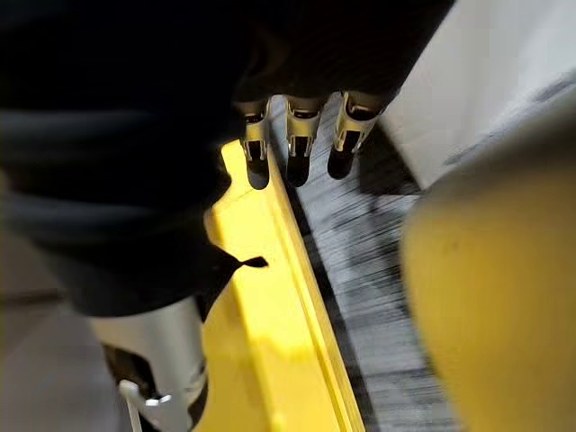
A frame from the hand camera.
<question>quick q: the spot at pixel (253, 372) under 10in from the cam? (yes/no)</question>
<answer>no</answer>
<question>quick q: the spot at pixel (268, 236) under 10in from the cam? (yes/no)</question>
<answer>no</answer>
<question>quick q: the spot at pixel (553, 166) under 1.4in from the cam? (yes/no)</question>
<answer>no</answer>
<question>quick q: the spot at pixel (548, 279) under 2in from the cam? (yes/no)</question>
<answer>no</answer>
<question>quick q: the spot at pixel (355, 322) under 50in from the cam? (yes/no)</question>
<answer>yes</answer>
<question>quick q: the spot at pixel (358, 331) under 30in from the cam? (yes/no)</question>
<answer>yes</answer>
